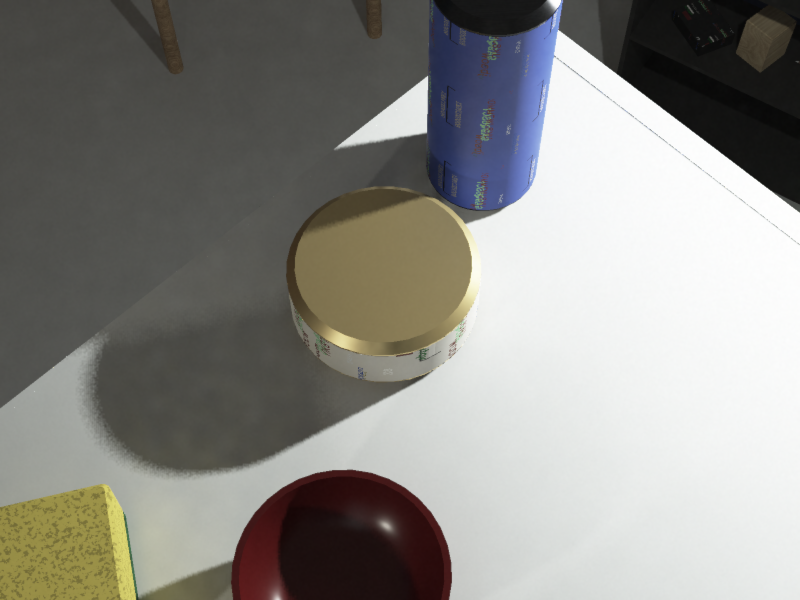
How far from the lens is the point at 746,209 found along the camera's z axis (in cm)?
61.8

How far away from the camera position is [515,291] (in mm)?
598

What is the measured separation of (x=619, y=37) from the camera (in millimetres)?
2472

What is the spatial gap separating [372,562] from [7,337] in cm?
176.2

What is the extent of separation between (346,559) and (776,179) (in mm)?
1927

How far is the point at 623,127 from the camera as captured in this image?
64.1 centimetres

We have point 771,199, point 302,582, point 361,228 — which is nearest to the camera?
point 302,582

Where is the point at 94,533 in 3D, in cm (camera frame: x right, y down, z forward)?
(-11.9, 9.1, 50.7)

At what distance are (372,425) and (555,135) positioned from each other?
17.7 cm

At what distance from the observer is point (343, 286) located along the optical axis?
0.56 m

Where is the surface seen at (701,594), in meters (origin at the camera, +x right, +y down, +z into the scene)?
(0.122, 0.120, 0.530)

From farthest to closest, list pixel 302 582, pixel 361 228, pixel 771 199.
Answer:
pixel 771 199 > pixel 361 228 > pixel 302 582

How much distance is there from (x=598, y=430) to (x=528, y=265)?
87 mm

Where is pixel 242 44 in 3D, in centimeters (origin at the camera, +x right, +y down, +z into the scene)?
(-29.8, -48.3, 246.9)

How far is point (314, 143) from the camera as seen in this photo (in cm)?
235.9

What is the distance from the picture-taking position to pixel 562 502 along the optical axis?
549 mm

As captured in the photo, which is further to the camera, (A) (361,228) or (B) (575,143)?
(B) (575,143)

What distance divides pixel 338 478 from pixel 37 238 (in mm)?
1848

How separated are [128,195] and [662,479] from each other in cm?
186.9

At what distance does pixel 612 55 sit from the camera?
2.45 metres

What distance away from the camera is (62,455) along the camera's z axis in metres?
0.56

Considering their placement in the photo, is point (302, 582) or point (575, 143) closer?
point (302, 582)

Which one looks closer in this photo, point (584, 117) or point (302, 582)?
point (302, 582)
